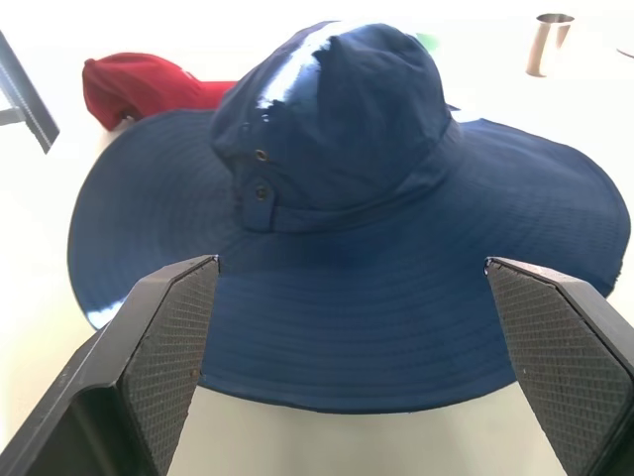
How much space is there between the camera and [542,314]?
80 millimetres

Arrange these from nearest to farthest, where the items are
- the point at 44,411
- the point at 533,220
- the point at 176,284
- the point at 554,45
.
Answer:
1. the point at 44,411
2. the point at 176,284
3. the point at 533,220
4. the point at 554,45

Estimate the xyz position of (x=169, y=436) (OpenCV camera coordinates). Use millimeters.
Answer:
(-27, 36, 70)

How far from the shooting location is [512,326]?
0.093 m

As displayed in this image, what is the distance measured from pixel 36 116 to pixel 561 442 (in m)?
1.097

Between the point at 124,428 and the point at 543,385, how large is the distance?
7.9cm

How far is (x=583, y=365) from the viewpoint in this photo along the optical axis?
67 millimetres

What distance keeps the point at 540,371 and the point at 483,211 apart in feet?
0.385

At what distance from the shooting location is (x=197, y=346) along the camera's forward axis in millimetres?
88

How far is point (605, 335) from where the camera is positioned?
2.49 inches

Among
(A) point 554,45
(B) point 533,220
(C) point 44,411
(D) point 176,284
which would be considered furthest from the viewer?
(A) point 554,45

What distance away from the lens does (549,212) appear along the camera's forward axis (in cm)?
18.3

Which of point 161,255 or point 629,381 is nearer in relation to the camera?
point 629,381

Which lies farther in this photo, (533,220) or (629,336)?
(533,220)

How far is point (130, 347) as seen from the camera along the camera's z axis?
6.1cm

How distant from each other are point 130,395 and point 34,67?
103.6 cm

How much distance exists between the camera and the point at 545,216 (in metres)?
0.182

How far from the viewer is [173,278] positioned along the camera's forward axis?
0.078m

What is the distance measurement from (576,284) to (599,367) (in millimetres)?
19

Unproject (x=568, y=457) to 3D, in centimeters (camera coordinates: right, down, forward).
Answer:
(4.6, 4.0, 7.1)

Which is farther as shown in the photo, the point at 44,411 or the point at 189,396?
the point at 189,396

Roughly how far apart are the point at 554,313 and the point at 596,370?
0.014 meters

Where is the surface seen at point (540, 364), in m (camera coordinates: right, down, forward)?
(0.047, 0.026, 0.081)
